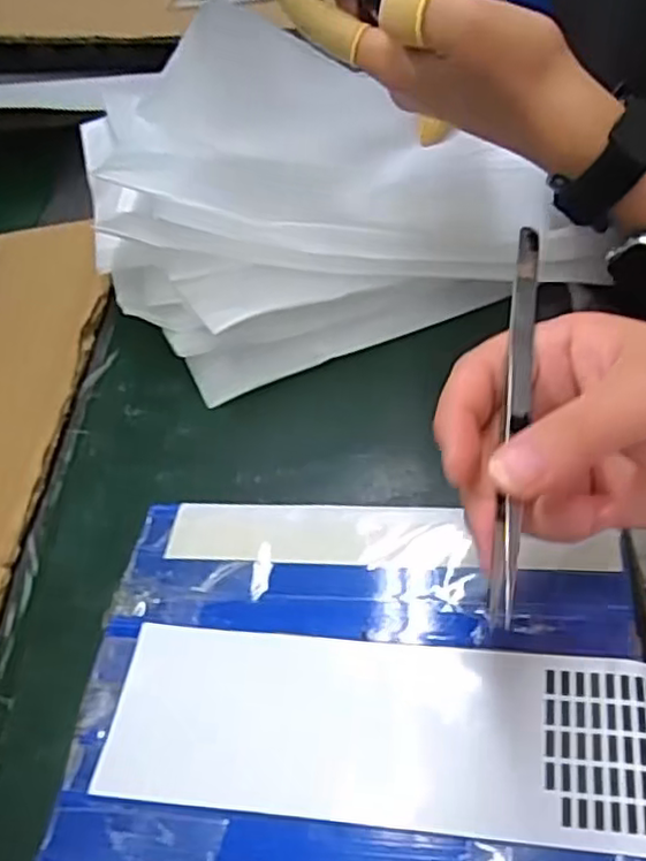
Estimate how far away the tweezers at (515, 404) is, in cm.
23.4
